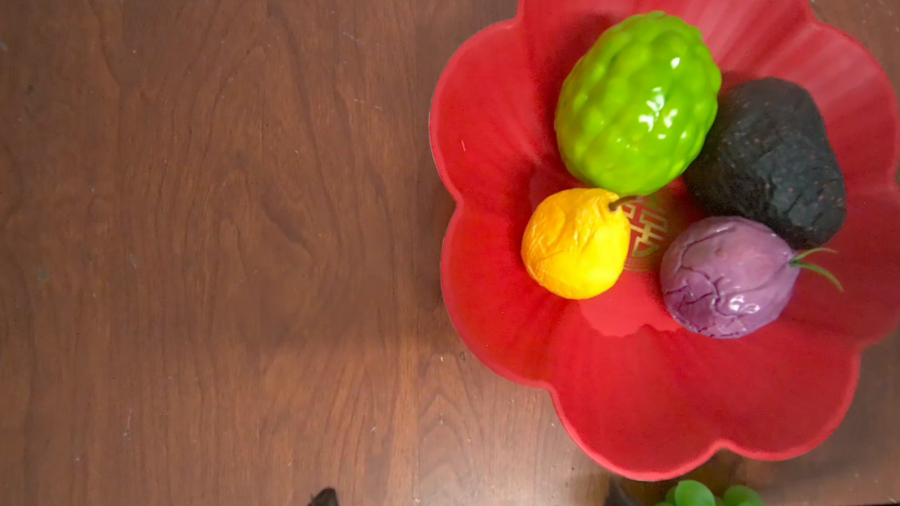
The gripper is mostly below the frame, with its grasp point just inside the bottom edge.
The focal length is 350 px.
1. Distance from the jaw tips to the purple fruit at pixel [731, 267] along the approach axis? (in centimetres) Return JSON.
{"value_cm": 9}
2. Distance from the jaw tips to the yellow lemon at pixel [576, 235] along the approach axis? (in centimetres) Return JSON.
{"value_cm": 9}
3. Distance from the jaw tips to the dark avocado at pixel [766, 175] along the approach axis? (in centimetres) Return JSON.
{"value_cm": 12}
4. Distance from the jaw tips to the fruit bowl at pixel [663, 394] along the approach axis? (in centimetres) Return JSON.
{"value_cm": 8}
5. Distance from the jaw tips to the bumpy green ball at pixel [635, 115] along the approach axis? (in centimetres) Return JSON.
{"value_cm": 11}
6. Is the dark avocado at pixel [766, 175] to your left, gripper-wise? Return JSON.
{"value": false}
